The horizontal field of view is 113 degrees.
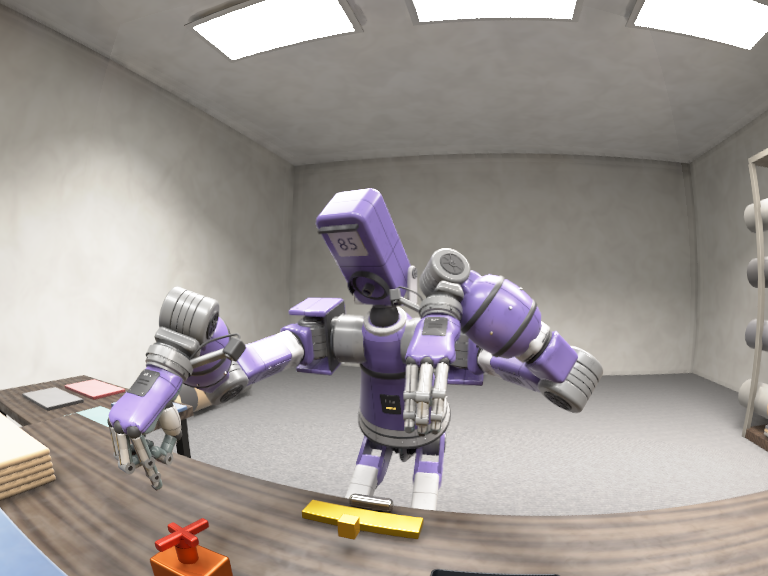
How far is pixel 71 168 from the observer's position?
2.323 metres

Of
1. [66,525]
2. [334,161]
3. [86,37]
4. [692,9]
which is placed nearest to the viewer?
[66,525]

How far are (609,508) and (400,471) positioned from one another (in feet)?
4.363

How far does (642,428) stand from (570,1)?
3.413 metres

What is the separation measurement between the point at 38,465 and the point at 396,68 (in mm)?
3654

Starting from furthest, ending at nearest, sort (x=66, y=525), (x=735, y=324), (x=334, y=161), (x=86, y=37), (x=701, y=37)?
(x=334, y=161) → (x=735, y=324) → (x=86, y=37) → (x=701, y=37) → (x=66, y=525)

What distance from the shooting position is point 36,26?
1.641 m

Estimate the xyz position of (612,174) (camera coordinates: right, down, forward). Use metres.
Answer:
(3.343, -1.661, 4.874)

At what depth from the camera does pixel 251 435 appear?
9.326 ft

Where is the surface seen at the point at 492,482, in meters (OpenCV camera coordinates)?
(0.673, 1.206, 2.152)

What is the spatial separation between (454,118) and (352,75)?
1457 millimetres

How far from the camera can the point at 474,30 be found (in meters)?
2.512

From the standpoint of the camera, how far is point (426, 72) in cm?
322.8

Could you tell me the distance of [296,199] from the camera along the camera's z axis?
613.1 centimetres

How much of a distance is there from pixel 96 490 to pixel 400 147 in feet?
17.621

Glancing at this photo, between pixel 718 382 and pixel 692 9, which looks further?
pixel 718 382

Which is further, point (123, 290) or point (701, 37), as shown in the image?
point (123, 290)

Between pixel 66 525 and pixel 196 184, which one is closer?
pixel 66 525

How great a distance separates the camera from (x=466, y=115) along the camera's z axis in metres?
4.129

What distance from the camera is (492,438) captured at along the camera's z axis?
9.516 ft

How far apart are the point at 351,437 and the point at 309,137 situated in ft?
12.576

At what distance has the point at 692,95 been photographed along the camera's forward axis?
2.739 m

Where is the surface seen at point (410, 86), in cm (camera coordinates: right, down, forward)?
(26.3, -199.9, 351.6)
